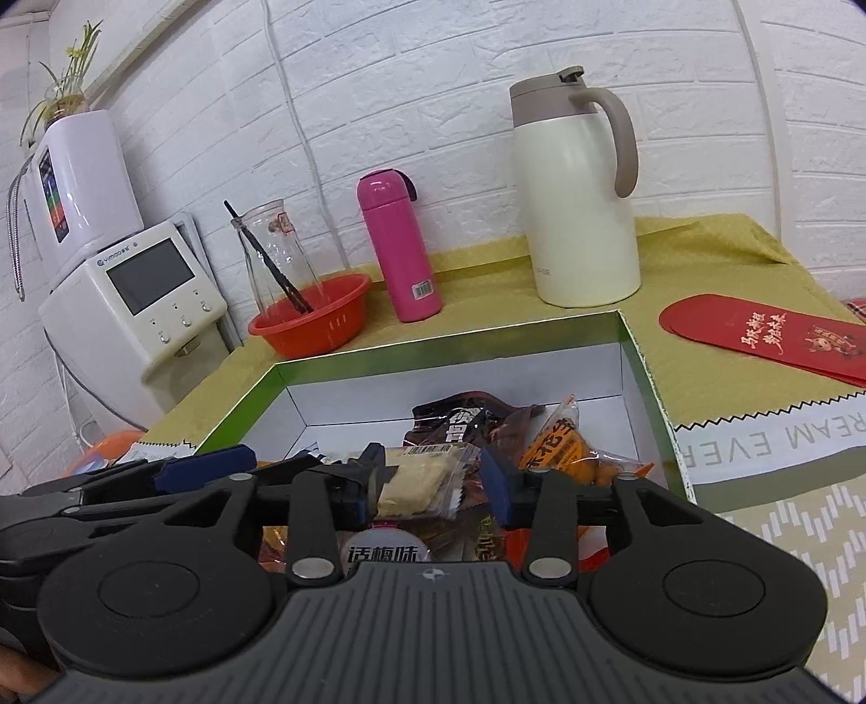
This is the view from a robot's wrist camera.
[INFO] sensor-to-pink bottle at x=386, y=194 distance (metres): 0.46
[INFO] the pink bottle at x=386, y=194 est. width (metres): 0.06
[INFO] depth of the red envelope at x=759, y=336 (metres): 0.27
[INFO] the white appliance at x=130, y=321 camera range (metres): 0.51
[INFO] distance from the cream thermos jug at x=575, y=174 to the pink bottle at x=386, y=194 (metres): 0.22
